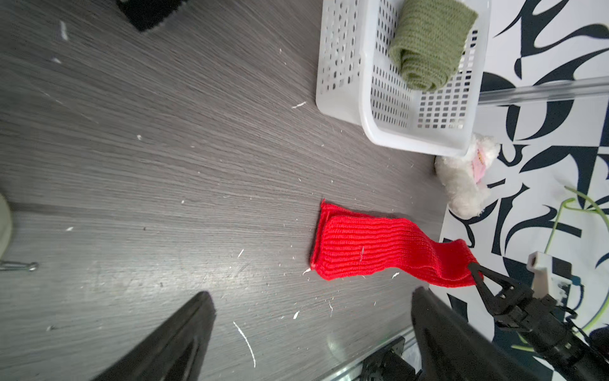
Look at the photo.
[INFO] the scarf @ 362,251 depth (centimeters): 37.1
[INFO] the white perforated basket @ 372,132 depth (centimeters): 18.5
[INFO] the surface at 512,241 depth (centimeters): 62.7
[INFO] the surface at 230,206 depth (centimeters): 21.9
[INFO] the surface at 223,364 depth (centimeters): 23.8
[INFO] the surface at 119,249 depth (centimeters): 16.5
